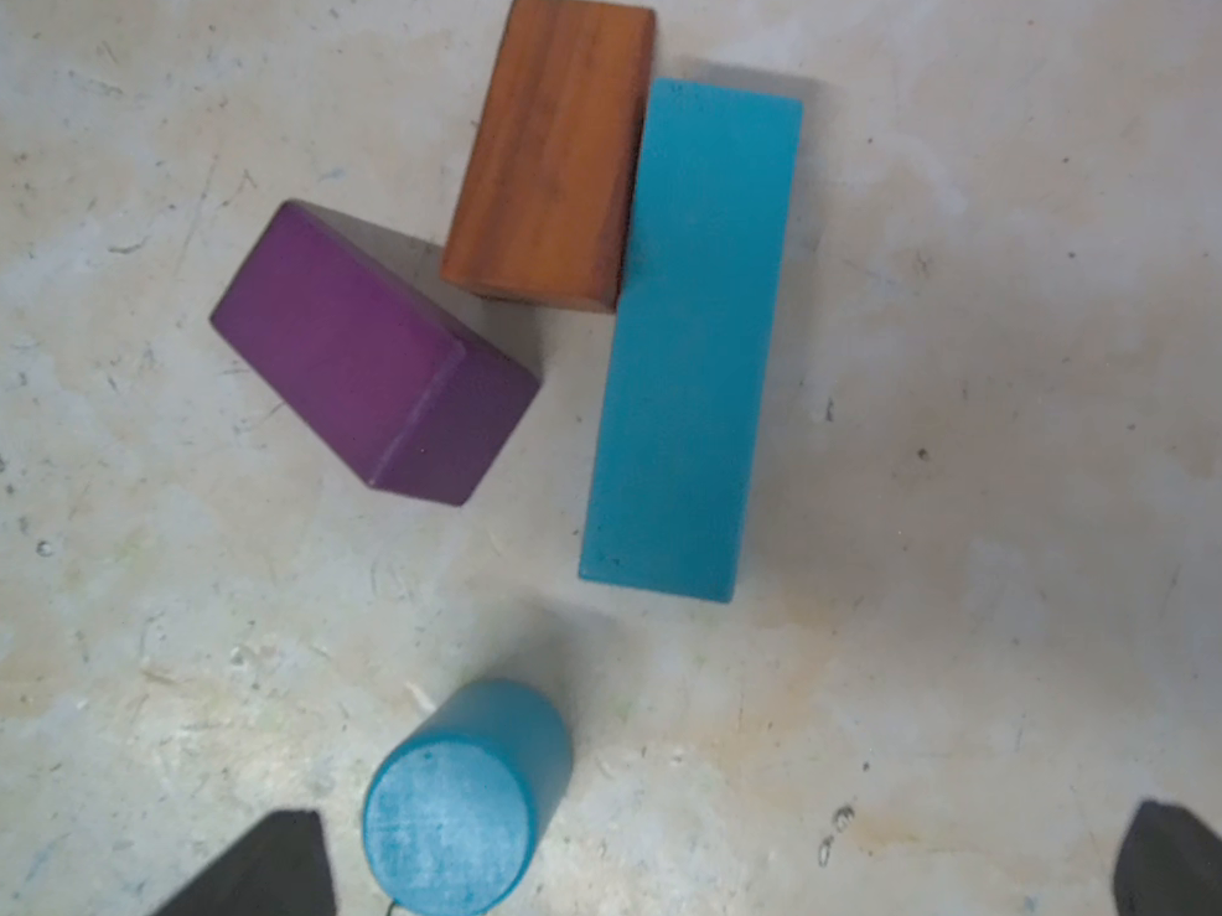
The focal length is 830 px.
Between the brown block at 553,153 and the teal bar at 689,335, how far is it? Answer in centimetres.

Somewhere around 4.1 cm.

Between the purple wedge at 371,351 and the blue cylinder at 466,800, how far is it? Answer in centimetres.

Somewhere around 7.4 cm.

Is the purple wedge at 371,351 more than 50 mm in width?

No

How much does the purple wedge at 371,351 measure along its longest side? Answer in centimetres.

around 6.1 cm

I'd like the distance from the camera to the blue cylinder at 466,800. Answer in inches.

Close to 5.4 in.

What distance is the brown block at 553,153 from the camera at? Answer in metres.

The camera is 0.156 m from the brown block at 553,153.

